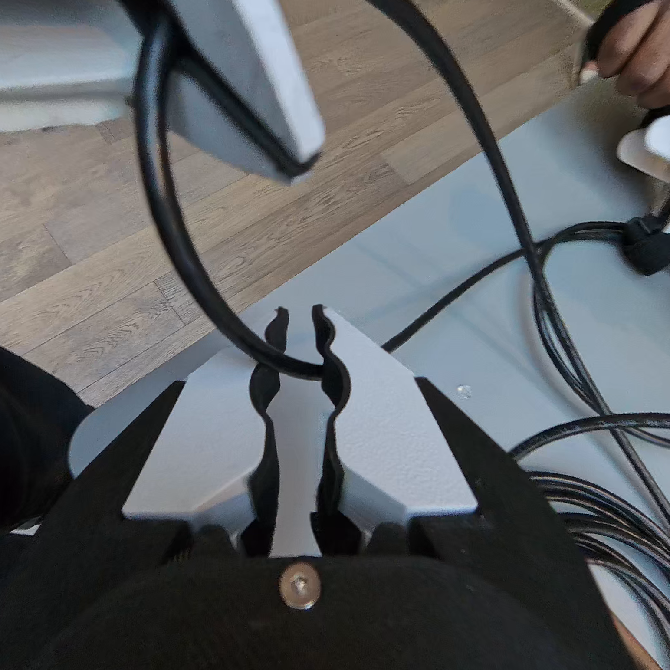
[INFO] the surface at x=451, y=395 z-depth (centimetres): 22
[INFO] est. distance the surface at x=451, y=395 to the surface at x=74, y=103 (centimetres): 22
[INFO] the surface at x=460, y=146 depth (from camera) (centimetres): 139
[INFO] depth reading for the surface at x=74, y=103 (centimetres): 7
[INFO] which nearer the surface at x=102, y=434 vs the surface at x=224, y=642: surface at x=224, y=642
[INFO] Distance (the surface at x=224, y=642, the surface at x=394, y=291) (centimetres): 22
[INFO] excess range of the surface at x=394, y=291 relative to the surface at x=256, y=400 (centimetres): 15
[INFO] the surface at x=460, y=146 ↔ the surface at x=102, y=434 distance (centimetres): 155
